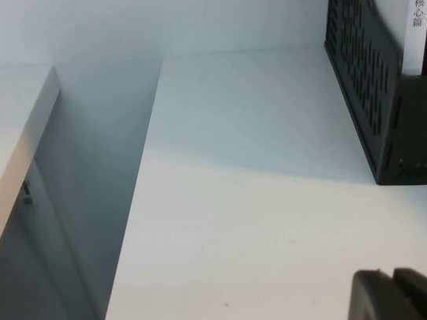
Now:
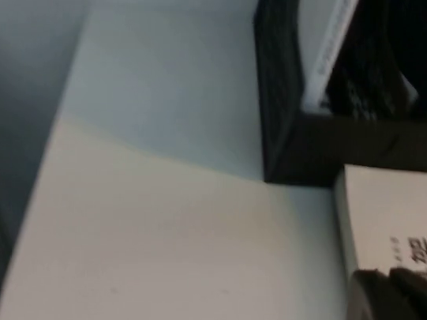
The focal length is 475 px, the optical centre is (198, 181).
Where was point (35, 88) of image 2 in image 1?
[122, 157]
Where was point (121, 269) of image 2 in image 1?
[223, 278]
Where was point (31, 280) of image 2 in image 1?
[126, 294]
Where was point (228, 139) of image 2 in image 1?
[324, 149]
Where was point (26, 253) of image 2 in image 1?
[119, 268]
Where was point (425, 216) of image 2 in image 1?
out of view
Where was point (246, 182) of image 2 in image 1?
[353, 184]
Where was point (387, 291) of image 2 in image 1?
on the gripper
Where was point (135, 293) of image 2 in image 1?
[242, 301]
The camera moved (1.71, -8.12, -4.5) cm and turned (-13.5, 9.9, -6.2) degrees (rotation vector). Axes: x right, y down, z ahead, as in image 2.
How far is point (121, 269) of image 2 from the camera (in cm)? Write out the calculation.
In image 1: (223, 278)
Lens distortion: small
With the camera's turn undone = (223, 278) rotated by (13.5, -9.9, 6.2) degrees = (136, 163)
Disparity in y = 163 − 269 = -106 px
Pixels from centre = 163 − 181 = -18 px
Depth = (focal length × move down − pixels from centre × move ahead) ÷ disparity = (475 × (-8.12) − (-18) × (-4.5)) ÷ (-106) = (-3857 − 81) ÷ (-106) = -3938 ÷ (-106) = 37.2 cm
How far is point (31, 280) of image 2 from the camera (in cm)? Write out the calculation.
In image 1: (126, 294)
Lens distortion: small
With the camera's turn undone = (126, 294) rotated by (13.5, -9.9, 6.2) degrees = (36, 169)
Disparity in y = 169 − 280 = -111 px
Pixels from centre = 169 − 181 = -12 px
Depth = (focal length × move down − pixels from centre × move ahead) ÷ disparity = (475 × (-8.12) − (-12) × (-4.5)) ÷ (-111) = (-3857 − 54) ÷ (-111) = -3911 ÷ (-111) = 35.2 cm
